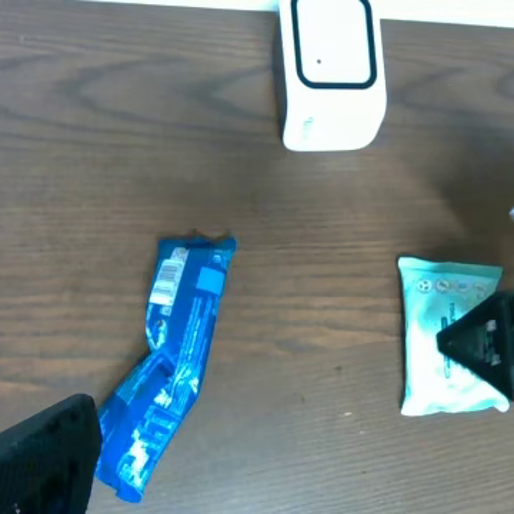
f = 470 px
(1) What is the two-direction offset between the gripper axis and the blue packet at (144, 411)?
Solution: Left: 11.4 centimetres; down: 15.3 centimetres.
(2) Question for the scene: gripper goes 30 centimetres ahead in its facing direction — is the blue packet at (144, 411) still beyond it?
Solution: No.
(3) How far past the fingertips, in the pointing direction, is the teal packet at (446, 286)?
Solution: 27.7 centimetres.
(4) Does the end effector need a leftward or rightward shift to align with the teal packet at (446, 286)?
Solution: Right.
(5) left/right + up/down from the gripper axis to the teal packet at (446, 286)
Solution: Right: 11.0 centimetres; down: 12.5 centimetres.
